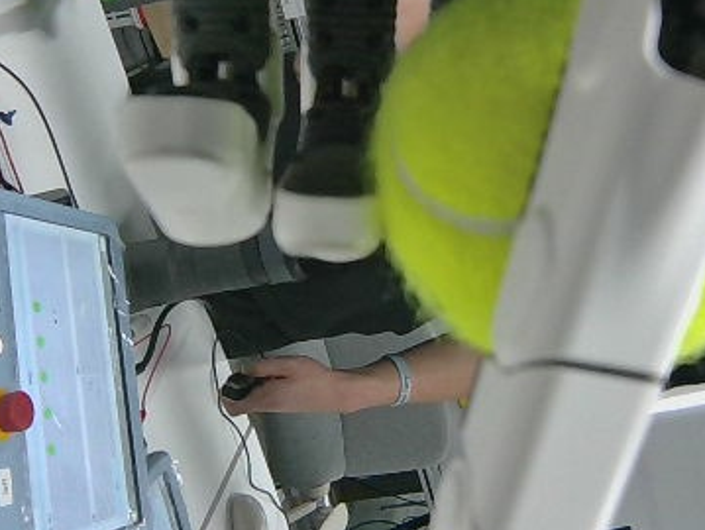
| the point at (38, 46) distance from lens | 41 in. |
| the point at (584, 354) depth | 4 in. |
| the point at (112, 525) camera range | 32 in. |
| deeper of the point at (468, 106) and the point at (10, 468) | The point at (10, 468). |
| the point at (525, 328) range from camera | 4 in. |
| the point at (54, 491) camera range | 29 in. |
